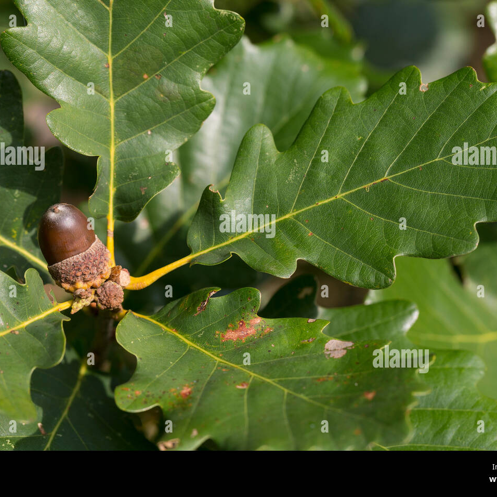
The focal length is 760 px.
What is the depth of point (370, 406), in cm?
15.6
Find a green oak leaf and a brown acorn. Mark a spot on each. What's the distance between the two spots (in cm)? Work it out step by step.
Green oak leaf: at (373, 180), depth ≈ 18.5 cm
Brown acorn: at (72, 249), depth ≈ 17.9 cm
Gap across the image ≈ 7.4 cm
Depth gap = 18.5 - 17.9 = 0.6 cm
Total distance = √(gap across the image² + depth gap²) = √(7.4² + 0.6²) = 7.4 cm
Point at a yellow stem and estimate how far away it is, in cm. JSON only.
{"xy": [157, 274], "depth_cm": 19.5}
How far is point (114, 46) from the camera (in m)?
0.190
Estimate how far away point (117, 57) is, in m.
0.191
